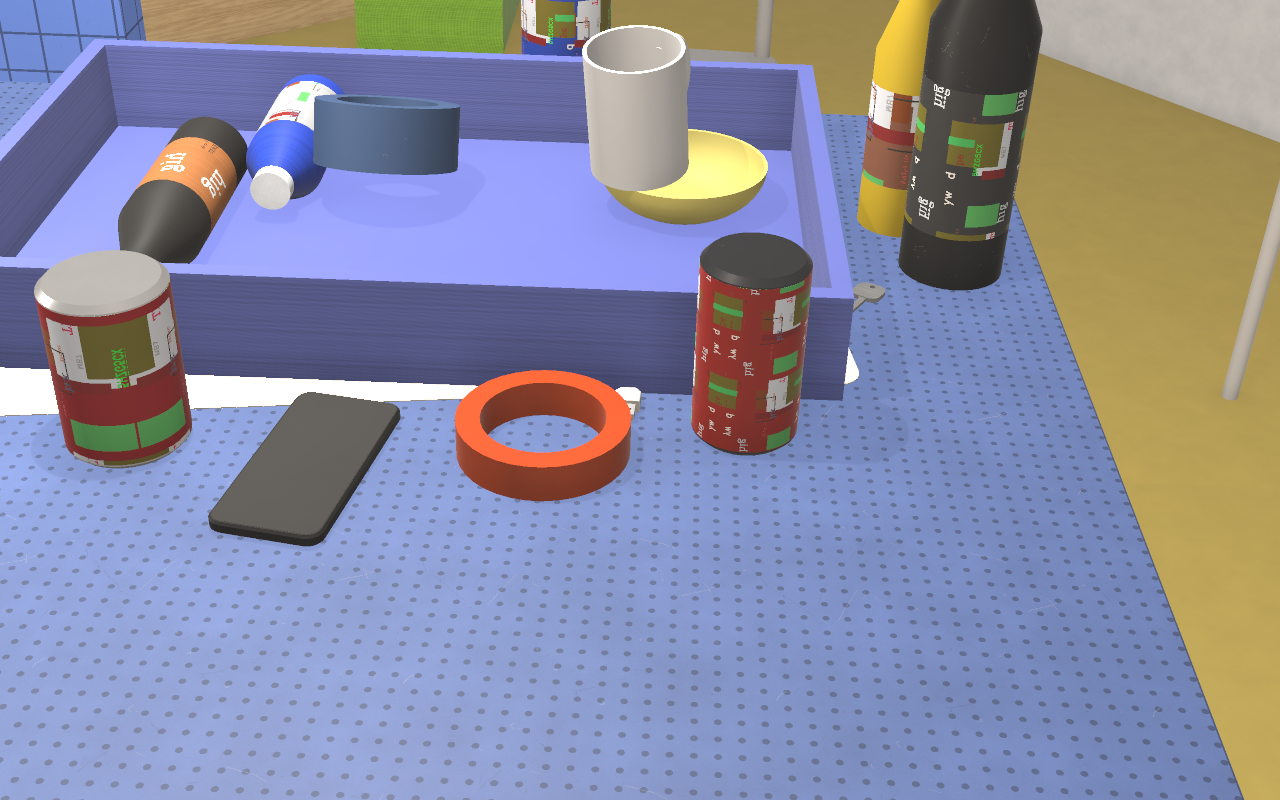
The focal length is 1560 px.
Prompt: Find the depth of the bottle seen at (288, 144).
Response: 1.19 m

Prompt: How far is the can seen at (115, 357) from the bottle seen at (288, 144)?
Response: 0.35 m

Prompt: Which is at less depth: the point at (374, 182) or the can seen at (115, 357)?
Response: The can seen at (115, 357)

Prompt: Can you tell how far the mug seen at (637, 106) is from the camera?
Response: 1.12 m

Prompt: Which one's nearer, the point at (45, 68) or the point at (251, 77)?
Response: The point at (251, 77)

